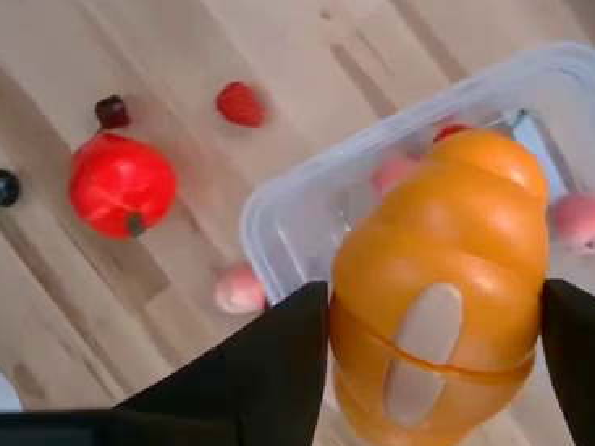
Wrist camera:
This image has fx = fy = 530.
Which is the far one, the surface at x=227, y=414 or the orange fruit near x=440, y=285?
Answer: The orange fruit near x=440, y=285
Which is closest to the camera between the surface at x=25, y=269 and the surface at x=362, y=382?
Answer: The surface at x=362, y=382
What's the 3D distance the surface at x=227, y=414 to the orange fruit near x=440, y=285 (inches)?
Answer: 1.6 inches
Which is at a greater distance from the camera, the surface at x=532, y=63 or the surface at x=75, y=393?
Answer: The surface at x=75, y=393
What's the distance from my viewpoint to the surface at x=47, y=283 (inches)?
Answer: 16.0 inches
